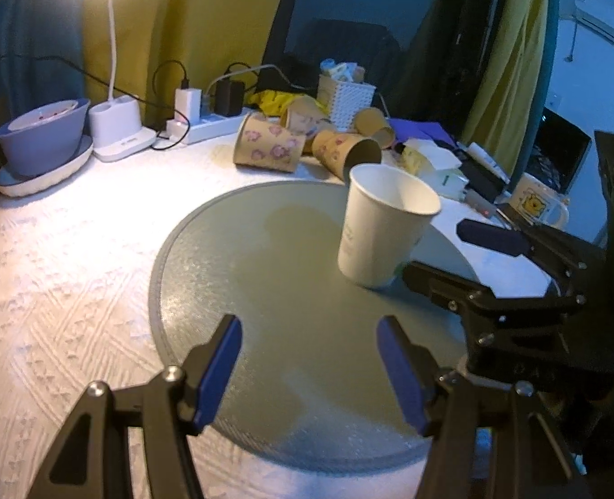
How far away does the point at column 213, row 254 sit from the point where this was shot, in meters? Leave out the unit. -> 0.218
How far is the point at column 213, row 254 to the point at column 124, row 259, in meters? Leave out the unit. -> 0.079
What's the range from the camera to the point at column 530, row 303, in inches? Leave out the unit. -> 3.6
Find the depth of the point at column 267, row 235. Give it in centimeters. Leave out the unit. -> 24.8
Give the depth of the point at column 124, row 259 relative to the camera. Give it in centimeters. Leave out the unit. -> 19.3
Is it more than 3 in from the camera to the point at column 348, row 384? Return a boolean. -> True
